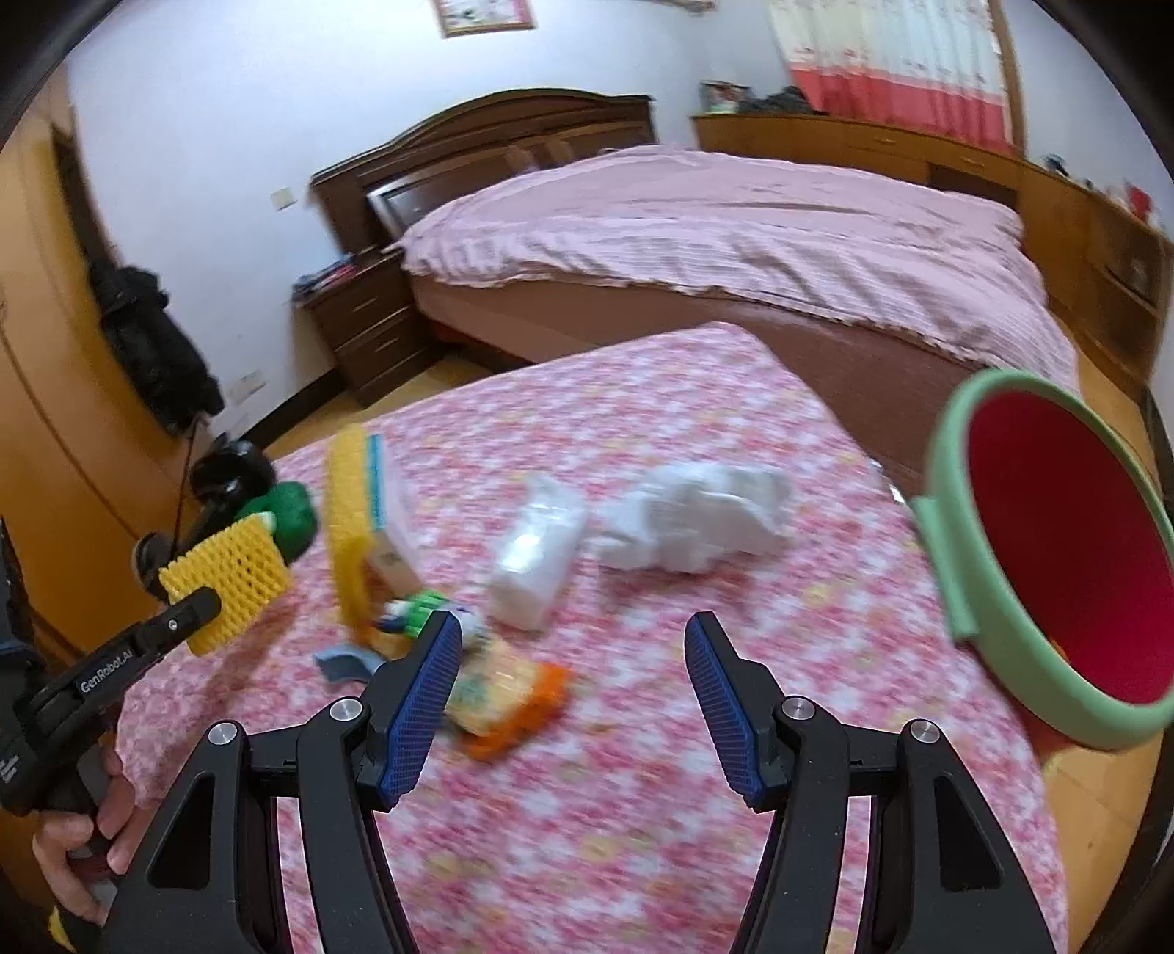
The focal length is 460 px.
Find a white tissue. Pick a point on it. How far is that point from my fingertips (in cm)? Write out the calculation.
Where the fingertips would meet: pixel (581, 628), depth ≈ 12.9 cm
White tissue: pixel (690, 514), depth ≈ 17.9 cm
Ahead = object depth - fingertip depth = 17.9 - 12.9 = 5.0 cm
Right of the fingertips ≈ 4.4 cm
Down from the fingertips ≈ -3.2 cm
Straight-line distance = √(ahead² + right² + down²) = √(5.0² + 4.4² + (-3.2)²) = 7.4 cm
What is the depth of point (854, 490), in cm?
20.0
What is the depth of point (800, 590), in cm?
17.6
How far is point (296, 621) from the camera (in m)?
0.230
